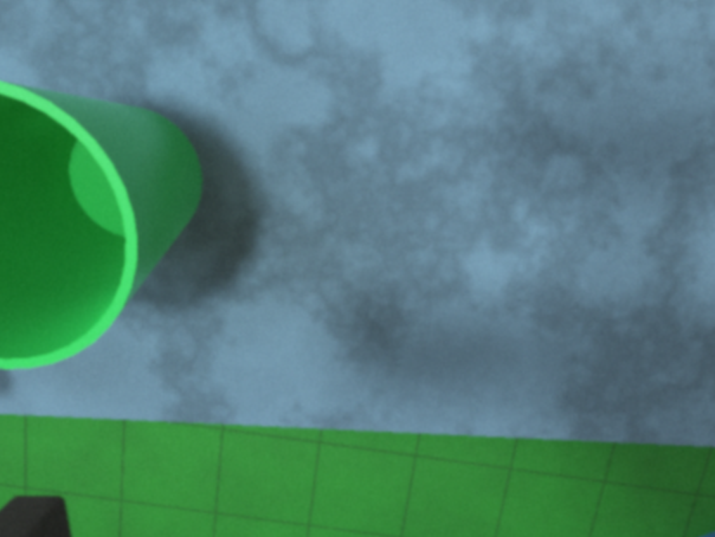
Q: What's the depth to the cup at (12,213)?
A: 28.3 centimeters
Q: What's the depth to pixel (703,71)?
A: 29.7 centimeters
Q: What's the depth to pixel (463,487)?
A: 35.4 centimeters
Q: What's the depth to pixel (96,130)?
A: 21.3 centimeters
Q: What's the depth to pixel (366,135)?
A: 31.3 centimeters
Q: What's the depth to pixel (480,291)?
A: 32.6 centimeters
